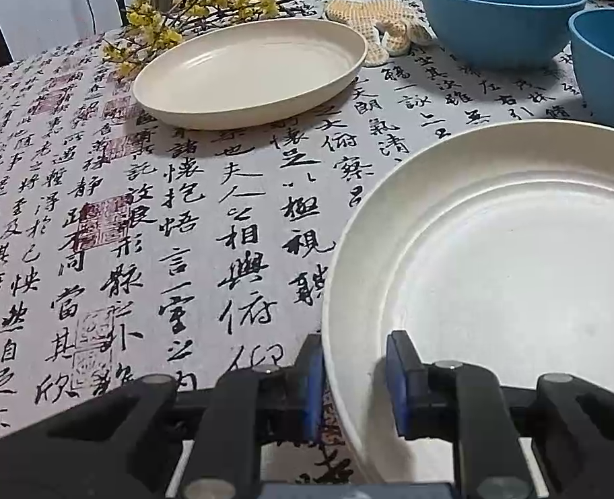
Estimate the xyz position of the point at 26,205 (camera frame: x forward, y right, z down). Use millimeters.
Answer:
(339, -214, -30)

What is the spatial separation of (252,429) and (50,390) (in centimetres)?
18.6

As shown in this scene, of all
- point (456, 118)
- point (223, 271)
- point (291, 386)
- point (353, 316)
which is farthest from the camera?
point (456, 118)

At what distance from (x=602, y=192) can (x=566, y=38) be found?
0.214 meters

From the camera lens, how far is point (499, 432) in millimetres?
74

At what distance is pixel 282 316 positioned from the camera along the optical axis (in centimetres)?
23.5

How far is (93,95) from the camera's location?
0.474 m

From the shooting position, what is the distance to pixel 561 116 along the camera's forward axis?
334 mm

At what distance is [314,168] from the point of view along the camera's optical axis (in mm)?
320

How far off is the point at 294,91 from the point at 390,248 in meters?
0.254

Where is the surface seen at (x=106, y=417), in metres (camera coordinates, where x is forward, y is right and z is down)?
(0.085, -0.038, 0.031)

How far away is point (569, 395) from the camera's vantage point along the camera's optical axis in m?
0.084

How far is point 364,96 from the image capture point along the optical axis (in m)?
0.384

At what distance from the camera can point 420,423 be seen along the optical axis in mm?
101

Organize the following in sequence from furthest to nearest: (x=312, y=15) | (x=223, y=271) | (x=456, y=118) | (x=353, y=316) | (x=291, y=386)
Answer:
(x=312, y=15), (x=456, y=118), (x=223, y=271), (x=353, y=316), (x=291, y=386)

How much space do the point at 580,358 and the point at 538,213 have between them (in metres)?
0.071

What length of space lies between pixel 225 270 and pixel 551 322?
0.163m

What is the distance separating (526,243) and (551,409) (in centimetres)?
13.5

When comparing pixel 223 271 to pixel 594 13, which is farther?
pixel 594 13

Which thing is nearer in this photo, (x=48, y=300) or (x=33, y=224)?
(x=48, y=300)

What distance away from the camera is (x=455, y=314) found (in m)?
0.187

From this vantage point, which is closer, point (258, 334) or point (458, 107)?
point (258, 334)

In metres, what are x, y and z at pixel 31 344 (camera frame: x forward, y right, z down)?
(0.239, -0.150, 0.052)
